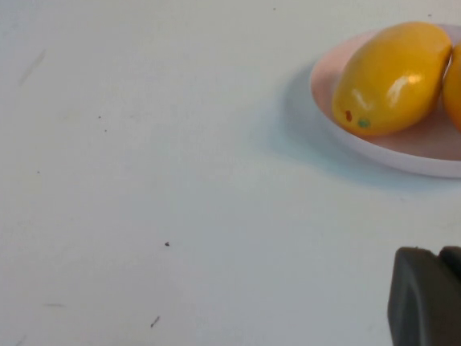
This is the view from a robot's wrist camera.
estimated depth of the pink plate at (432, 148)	0.320 m
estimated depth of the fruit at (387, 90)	0.297 m
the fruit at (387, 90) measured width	0.061 m
